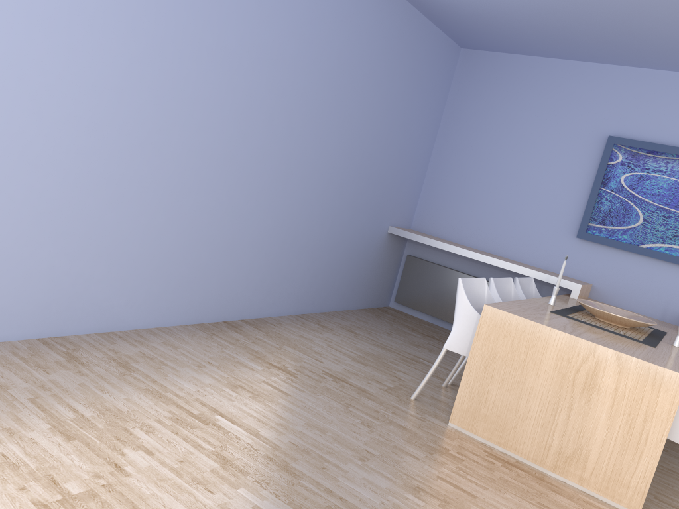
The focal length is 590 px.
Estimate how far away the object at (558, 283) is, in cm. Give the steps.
Edges: (567, 257), (550, 305)
True size ~ 34.1 cm
Size in the image = sqrt((567 - 550)**2 + (305 - 257)**2) = 51 px
Depth = focal length * true size / size in the image = 590 * 34.1 / 51 = 394.5 cm
